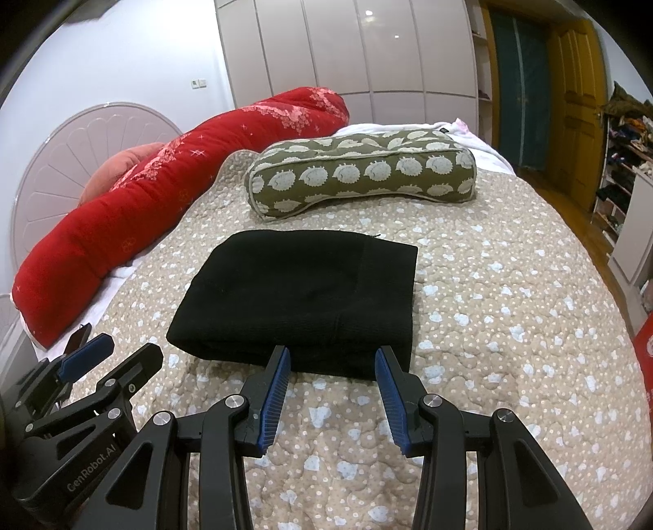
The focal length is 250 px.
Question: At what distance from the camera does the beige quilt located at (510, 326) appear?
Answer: 19.1 cm

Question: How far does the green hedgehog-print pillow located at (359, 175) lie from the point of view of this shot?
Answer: 36.3 cm

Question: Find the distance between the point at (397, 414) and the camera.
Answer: 7.8 cm

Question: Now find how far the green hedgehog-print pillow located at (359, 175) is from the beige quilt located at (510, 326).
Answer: 30.0 cm

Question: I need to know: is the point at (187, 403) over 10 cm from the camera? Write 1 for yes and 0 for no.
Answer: 1

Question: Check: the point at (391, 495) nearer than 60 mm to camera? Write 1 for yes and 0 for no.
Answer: 0

